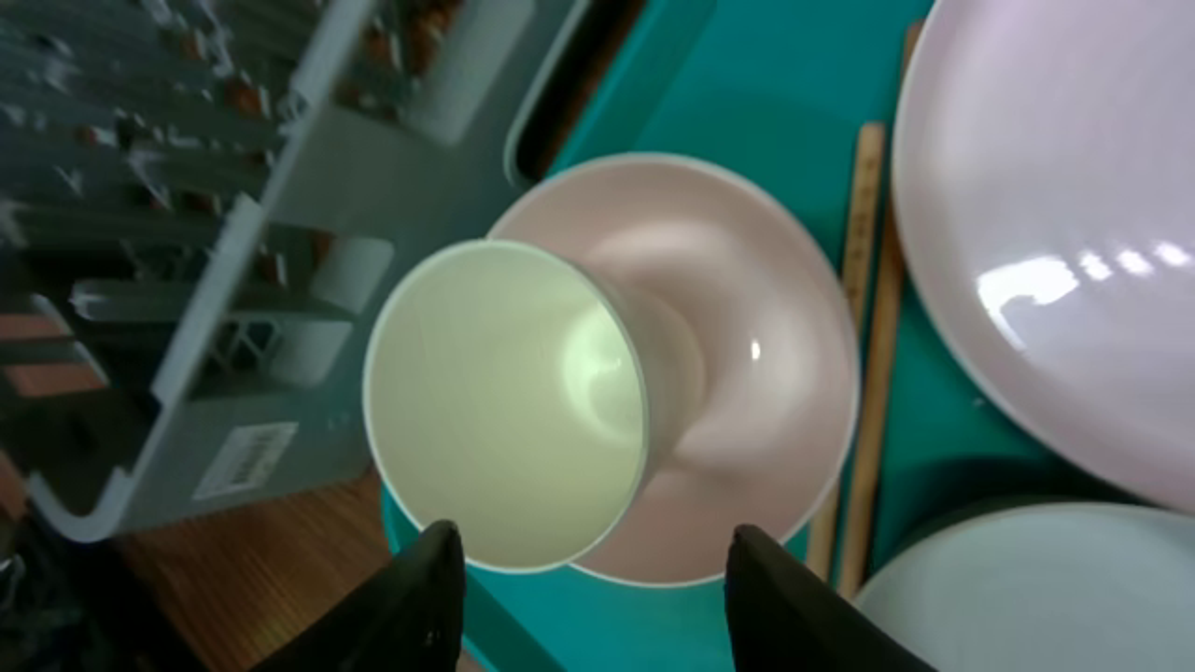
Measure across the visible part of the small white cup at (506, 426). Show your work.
Actual size ≈ 7.5 cm
Edges: (506, 241), (506, 570)
Size in the image = 570 - 241 = 329 px
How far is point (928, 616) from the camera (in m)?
0.174
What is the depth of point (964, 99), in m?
0.166
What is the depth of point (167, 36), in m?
0.288
